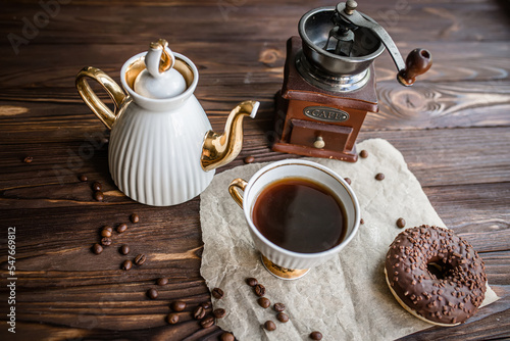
The white ceramic teapot is at a depth of 55 cm.
In camera coordinates, the black coffee has a depth of 56 cm.
Measured from the camera, the farther of the grinder wooden box and the white coffee cup is the grinder wooden box.
From the viewpoint of this photo, the chocolate glazed donut is 60 cm away.
Relative to the camera, the surface at 47,158 sits at a depth of 64 cm.
Out of the surface at 20,286 and the surface at 402,154, closest to the camera is the surface at 20,286.
